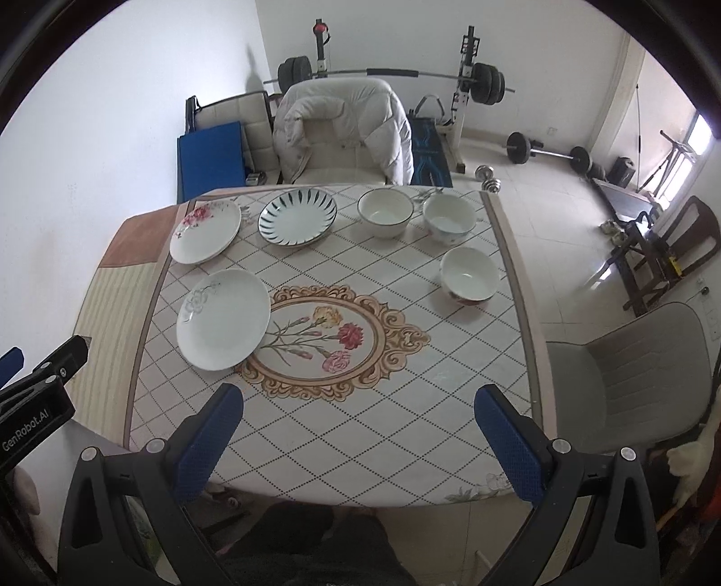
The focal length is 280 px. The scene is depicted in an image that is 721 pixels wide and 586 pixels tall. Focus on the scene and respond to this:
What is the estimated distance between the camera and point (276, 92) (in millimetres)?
1676

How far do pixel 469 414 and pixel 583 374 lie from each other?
608 millimetres

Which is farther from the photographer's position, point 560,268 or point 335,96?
point 560,268

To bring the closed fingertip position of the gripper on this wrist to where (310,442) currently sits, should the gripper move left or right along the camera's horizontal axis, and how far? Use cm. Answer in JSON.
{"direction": "left", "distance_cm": 7.6}

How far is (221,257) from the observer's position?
0.571 metres

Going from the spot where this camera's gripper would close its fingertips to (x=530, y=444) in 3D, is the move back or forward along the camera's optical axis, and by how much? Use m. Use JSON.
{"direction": "back", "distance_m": 0.057}

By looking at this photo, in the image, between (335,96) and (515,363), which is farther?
(335,96)

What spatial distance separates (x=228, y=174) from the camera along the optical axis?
0.997 m

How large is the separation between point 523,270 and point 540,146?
7.759 feet

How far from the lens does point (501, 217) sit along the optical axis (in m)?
0.589

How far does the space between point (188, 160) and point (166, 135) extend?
0.171 m

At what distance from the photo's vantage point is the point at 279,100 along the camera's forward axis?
1491mm

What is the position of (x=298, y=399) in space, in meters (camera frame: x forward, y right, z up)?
(0.427, -0.098, -0.151)

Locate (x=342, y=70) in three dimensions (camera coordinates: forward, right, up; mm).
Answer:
(1357, -106, 1571)

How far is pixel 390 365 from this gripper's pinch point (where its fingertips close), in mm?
328

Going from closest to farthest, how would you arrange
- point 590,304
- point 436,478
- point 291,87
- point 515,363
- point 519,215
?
point 436,478 → point 515,363 → point 291,87 → point 590,304 → point 519,215

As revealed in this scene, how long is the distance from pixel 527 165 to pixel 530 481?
2.603m

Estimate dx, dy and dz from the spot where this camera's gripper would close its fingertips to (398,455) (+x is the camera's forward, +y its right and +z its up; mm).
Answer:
(251, 60, -191)

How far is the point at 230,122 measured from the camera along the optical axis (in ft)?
3.039

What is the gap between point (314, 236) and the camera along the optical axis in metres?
0.569

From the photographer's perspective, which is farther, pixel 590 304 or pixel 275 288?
pixel 590 304

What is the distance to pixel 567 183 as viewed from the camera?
1757 mm

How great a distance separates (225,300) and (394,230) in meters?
0.363

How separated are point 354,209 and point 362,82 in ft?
2.212

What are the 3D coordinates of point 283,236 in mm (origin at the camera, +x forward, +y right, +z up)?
(574, -163, 150)

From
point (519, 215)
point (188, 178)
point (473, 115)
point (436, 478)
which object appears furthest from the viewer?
point (473, 115)

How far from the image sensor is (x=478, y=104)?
1701 millimetres
